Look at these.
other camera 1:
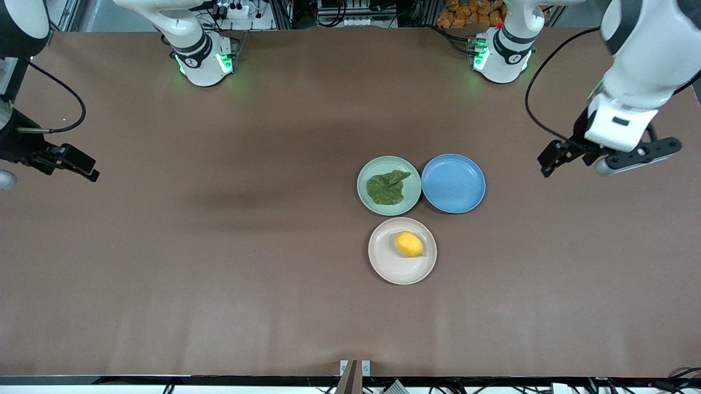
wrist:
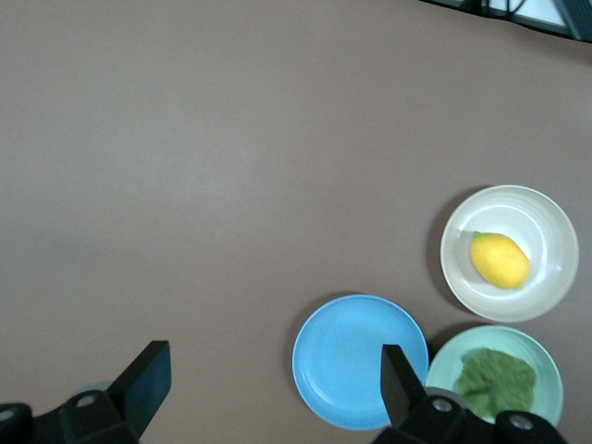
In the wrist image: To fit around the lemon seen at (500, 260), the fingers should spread 2.5 in.
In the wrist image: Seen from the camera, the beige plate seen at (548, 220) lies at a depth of 20.7 in.
